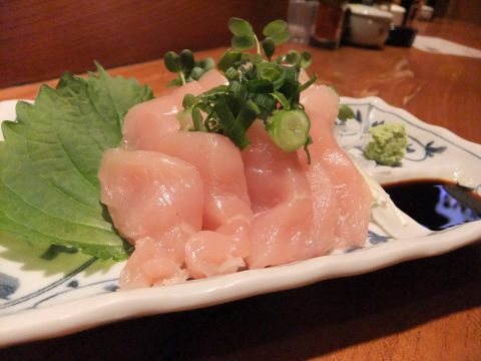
<question>If I drew a straight line from the sliced green onion at (290, 129) to the green wasabi mound at (387, 144), how long would it be?
A. 32 centimeters
B. 9 centimeters
C. 18 centimeters</question>
<answer>B.</answer>
<question>If I drew a straight line from the surface at (315, 174) to the green garnish at (256, 90), how long would it be?
A. 4 centimeters
B. 7 centimeters
C. 12 centimeters
D. 2 centimeters</question>
<answer>A.</answer>
<question>If I drew a straight line from the surface at (134, 298) to the surface at (451, 295), how long would it be?
A. 12 centimeters
B. 3 centimeters
C. 6 centimeters
D. 22 centimeters</question>
<answer>A.</answer>
<question>Can you tell if the surface at (274, 285) is closer to the camera than the sliced green onion at (290, 129)?
A. No
B. Yes</question>
<answer>B.</answer>
<question>Please tell me the depth of the green wasabi mound at (387, 144) as seen from the camera.
A. 56 centimeters
B. 32 centimeters</question>
<answer>B.</answer>
<question>What's the distance from my viewpoint to the green garnish at (256, 90)?
A. 25 centimeters
B. 48 centimeters</question>
<answer>A.</answer>
<question>Distance of the surface at (315, 174) from the lens?
A. 41 centimeters
B. 26 centimeters
C. 10 centimeters
D. 16 centimeters</question>
<answer>B.</answer>
<question>i need the depth for the surface at (451, 295)
A. 12 centimeters
B. 17 centimeters
C. 24 centimeters
D. 8 centimeters</question>
<answer>C.</answer>
